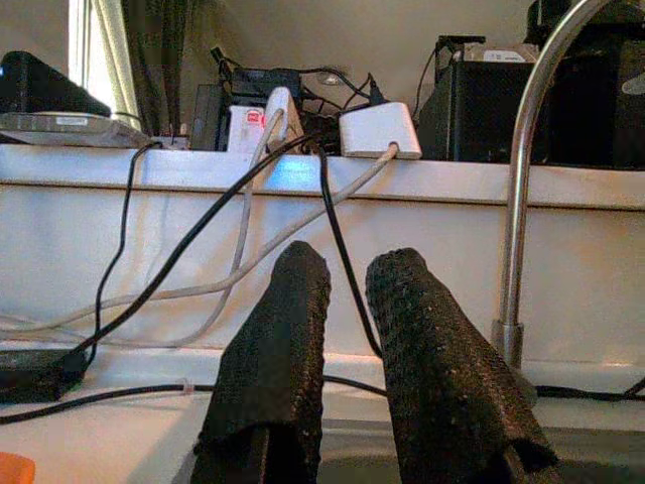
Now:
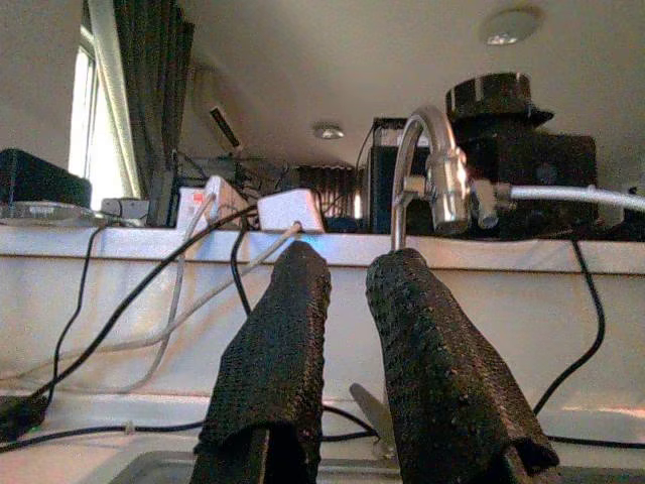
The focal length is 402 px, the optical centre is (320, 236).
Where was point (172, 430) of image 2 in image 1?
hidden
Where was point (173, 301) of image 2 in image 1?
[239, 241]
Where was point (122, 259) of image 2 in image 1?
[171, 189]
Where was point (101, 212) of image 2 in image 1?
[140, 131]
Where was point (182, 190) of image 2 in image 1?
[233, 108]
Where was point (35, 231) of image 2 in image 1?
[60, 153]
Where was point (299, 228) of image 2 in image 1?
[396, 152]
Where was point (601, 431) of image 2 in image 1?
out of view
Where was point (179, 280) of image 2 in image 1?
[246, 215]
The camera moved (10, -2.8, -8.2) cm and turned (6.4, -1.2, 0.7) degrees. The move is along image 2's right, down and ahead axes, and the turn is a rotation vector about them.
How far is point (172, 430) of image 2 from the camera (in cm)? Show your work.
In image 1: hidden, so can't triangulate
Estimated depth ≈ 45.4 cm
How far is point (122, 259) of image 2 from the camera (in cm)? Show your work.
In image 1: (171, 189)
Lens distortion: small
With the camera's turn undone = (171, 189) rotated by (-6.4, 1.2, -0.7) degrees = (181, 236)
Parallax in x = 181 − 122 = 59 px
Pixels from centre = 181 − 320 = -139 px
Depth = (focal length × move right − pixels from centre × move ahead) ÷ parallax = (402 × 10 − (-139) × (-8.2)) ÷ 59 = (4020 − 1139.8) ÷ 59 = 2880.2 ÷ 59 = 48.8 cm
